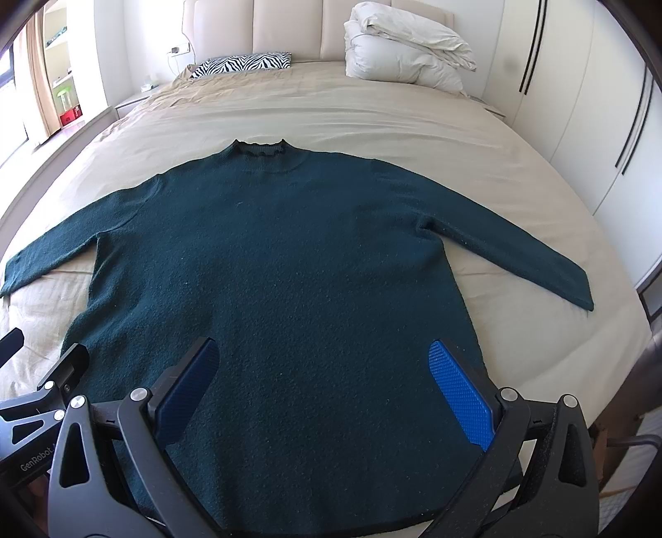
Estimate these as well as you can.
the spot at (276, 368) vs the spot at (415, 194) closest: The spot at (276, 368)
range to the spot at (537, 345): 24.1 centimeters
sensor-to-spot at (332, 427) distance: 18.9 centimeters
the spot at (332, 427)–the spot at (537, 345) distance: 28.4 centimeters
